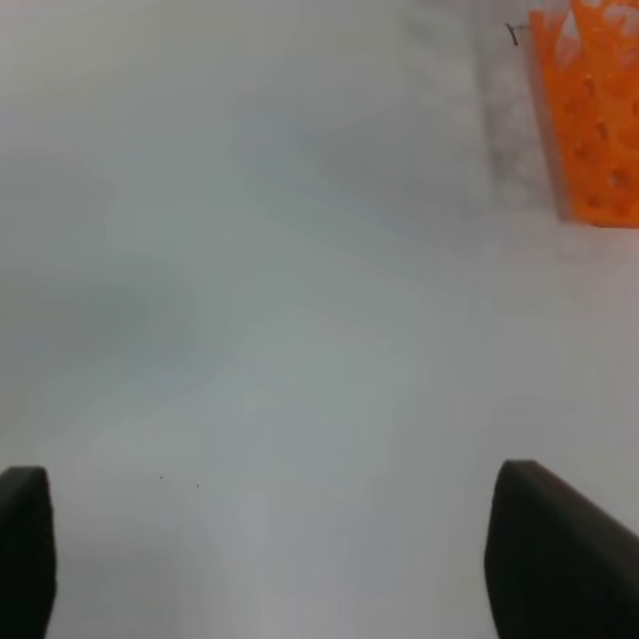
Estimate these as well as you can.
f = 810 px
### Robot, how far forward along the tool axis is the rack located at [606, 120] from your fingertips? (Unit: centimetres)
The rack located at [606, 120]: 33.1 centimetres.

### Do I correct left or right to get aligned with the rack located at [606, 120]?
I'd say right.

